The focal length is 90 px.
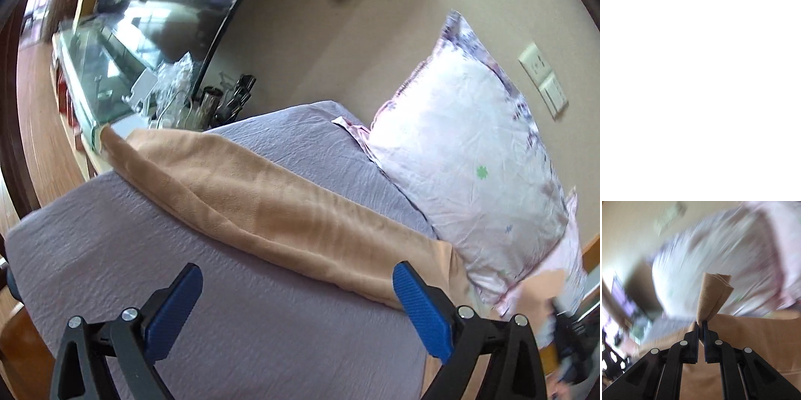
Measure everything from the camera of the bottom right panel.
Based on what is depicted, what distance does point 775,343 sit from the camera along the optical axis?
0.387 ft

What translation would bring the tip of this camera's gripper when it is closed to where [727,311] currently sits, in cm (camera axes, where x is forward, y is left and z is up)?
(20.2, -9.3, -0.3)

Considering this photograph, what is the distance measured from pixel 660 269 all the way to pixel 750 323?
1.383ft

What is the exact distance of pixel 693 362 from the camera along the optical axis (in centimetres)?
6.5

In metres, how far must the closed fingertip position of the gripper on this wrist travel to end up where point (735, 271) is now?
0.20

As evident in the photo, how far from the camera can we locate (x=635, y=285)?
74.7 cm

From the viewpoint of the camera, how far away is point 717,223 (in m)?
0.21

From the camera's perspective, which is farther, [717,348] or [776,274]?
[776,274]

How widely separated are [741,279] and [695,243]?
177mm

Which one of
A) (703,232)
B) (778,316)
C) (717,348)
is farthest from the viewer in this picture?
(703,232)

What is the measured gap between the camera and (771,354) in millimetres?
108

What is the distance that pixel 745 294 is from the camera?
0.27 metres

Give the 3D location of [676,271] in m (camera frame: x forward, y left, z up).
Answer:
(0.336, 0.096, 0.110)

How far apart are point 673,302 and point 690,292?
0.431ft

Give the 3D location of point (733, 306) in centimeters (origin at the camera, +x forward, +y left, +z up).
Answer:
(31.4, -11.0, -2.2)

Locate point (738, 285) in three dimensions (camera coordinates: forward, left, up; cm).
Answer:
(26.6, -11.0, 4.5)

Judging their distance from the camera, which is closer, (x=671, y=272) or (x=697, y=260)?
(x=697, y=260)

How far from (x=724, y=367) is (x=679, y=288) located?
33.4 centimetres

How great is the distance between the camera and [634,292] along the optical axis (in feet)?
2.65

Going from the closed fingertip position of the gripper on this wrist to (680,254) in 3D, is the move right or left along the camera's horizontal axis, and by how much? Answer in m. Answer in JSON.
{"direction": "left", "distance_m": 0.075}

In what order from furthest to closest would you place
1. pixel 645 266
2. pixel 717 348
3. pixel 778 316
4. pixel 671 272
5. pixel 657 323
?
pixel 645 266
pixel 657 323
pixel 671 272
pixel 778 316
pixel 717 348

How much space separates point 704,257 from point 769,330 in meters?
0.25

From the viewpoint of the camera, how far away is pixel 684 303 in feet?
1.26

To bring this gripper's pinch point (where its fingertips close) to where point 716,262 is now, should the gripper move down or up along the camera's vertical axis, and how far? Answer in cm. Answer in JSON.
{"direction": "up", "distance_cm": 14.7}

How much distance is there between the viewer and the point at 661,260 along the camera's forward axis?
38.9 centimetres

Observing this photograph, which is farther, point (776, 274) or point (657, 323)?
point (657, 323)

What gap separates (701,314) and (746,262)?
0.21 m
